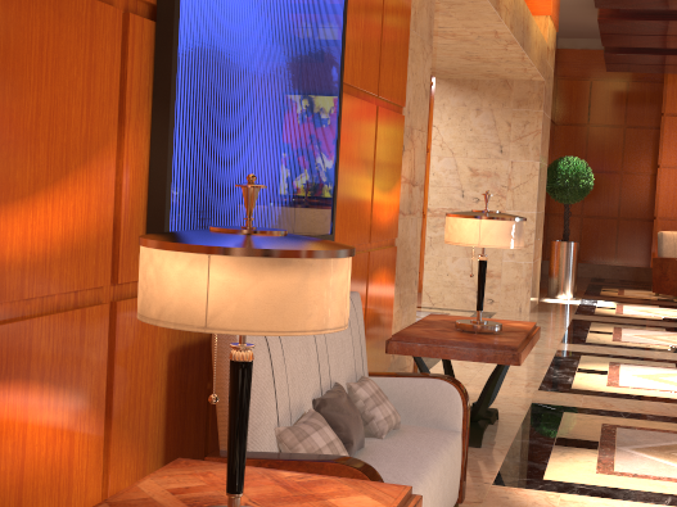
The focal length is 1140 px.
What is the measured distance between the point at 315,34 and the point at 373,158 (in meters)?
1.53

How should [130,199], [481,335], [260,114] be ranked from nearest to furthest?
[130,199], [260,114], [481,335]

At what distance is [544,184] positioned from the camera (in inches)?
563

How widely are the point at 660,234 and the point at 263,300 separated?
51.0 feet

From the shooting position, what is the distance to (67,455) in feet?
9.68

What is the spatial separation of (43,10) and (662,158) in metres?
15.9

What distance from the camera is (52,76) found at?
8.98 ft

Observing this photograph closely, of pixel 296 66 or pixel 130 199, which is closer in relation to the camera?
pixel 130 199

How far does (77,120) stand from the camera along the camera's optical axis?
2.88m

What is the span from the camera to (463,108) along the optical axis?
13.6 m

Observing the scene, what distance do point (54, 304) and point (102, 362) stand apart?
299 mm

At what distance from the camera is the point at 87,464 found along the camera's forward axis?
3.07 meters

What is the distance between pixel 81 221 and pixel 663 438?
477 cm

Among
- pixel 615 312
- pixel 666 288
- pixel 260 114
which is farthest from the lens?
pixel 666 288

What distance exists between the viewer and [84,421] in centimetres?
303

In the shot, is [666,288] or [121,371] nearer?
[121,371]

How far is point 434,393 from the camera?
16.2 feet

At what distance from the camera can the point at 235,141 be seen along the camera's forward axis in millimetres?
3878

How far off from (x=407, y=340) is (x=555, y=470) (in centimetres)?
102

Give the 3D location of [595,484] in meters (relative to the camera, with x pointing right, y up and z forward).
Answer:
(1.26, -1.14, 5.58)

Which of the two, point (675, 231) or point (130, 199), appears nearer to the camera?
point (130, 199)

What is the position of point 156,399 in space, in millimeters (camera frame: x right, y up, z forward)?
(-560, -449, 3495)

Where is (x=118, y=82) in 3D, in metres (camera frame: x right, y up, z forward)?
(-0.60, 0.46, 3.09)
